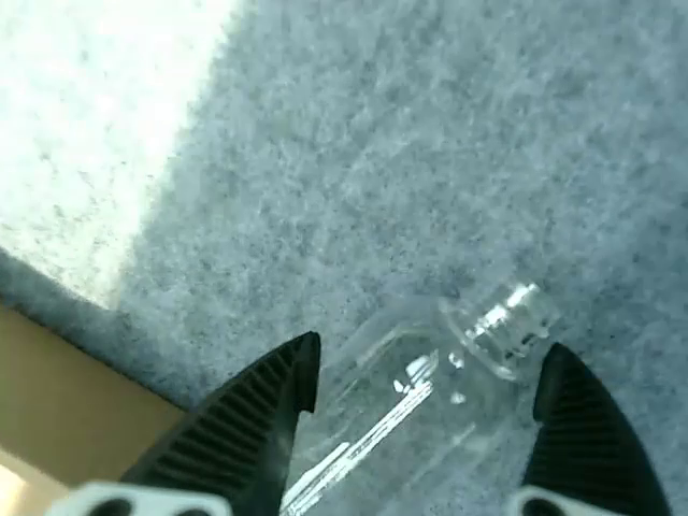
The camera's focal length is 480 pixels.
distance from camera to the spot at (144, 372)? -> 14.9cm
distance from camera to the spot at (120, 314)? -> 14.3cm
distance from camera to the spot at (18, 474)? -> 10.9cm
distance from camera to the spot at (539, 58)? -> 11.0cm
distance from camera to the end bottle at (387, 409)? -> 14.5cm
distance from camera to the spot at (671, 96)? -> 11.0cm
